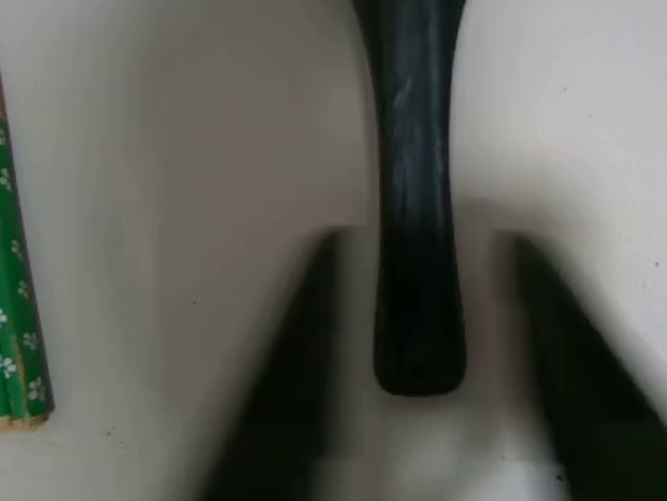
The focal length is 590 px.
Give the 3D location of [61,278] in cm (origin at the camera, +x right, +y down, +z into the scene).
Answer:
(-7.0, 0.7, 15.8)

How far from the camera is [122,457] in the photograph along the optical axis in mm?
156

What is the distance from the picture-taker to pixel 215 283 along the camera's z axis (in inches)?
6.00

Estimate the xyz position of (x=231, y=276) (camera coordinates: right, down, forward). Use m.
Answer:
(-0.026, 0.007, 0.151)

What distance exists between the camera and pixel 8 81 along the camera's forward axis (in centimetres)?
15.7

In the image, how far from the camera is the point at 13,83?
0.157 metres

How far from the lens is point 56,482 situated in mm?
158

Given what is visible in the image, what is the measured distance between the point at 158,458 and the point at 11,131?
9.3 centimetres

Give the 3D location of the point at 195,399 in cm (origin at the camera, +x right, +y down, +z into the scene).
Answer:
(-3.6, 3.9, 15.5)

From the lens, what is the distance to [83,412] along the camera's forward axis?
0.516 feet

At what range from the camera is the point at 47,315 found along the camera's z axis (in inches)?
6.24

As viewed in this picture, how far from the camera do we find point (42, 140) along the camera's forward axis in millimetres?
157

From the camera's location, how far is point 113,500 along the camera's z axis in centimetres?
15.8
